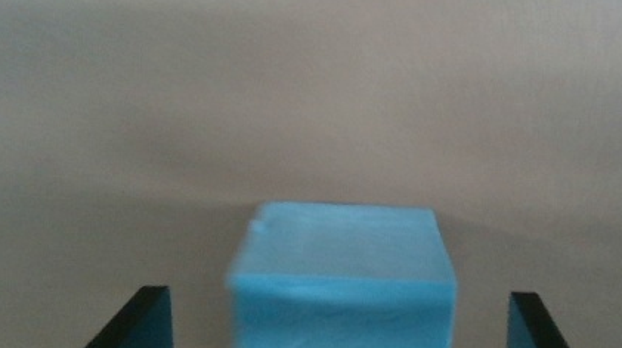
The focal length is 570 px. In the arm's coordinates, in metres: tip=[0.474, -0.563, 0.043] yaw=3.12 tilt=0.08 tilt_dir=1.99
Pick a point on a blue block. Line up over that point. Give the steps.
Blue block: at (344, 288)
Where the gripper would land: (341, 325)
Error right in the picture ≈ 0.002 m
Error up in the picture ≈ 0.017 m
Picture right, in the arm's axes = (cos(yaw), sin(yaw)) = (cos(3.12), sin(3.12)) = (-1.000, 0.022)
Picture up, in the arm's axes = (-sin(yaw), cos(yaw)) = (-0.022, -1.000)
Move = error right × picture right + error up × picture up = 0.002 × (-1.000, 0.022) + 0.017 × (-0.022, -1.000) = (-0.002, -0.017) m
Goal = tip + move = (0.474, -0.563) + (-0.002, -0.017) = (0.472, -0.580) m
Length of the move = √((-0.002)² + (-0.017)²) = 0.017 m
Lined up before the move (within 0.02 m)? 0.017 < 0.02, so yes
